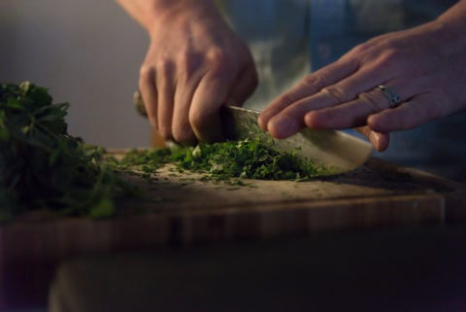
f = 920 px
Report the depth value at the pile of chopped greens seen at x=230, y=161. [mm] Close to 830 mm.
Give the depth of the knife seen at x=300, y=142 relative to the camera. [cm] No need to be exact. It's 80 cm away.
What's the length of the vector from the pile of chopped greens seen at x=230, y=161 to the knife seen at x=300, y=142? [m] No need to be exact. Roughly 0.07 m.
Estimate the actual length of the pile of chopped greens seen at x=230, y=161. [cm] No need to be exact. 18 cm.
